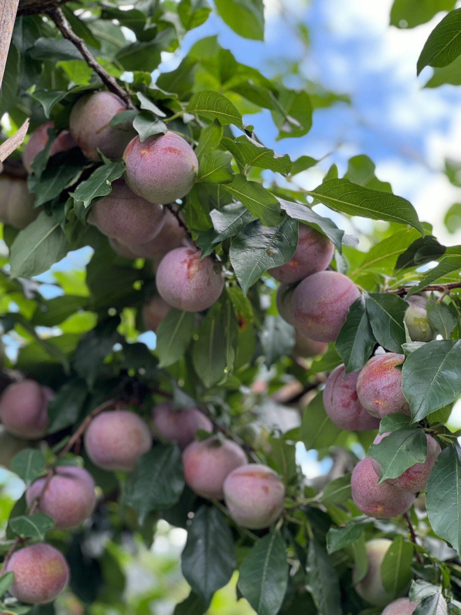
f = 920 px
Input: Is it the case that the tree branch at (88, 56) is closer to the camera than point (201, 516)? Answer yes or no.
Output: yes
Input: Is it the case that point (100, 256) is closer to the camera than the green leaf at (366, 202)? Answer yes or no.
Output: no
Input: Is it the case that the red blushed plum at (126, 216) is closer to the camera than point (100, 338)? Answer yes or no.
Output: yes
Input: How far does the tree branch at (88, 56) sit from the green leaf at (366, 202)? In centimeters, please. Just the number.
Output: 22.3
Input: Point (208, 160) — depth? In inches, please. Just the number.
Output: 24.5
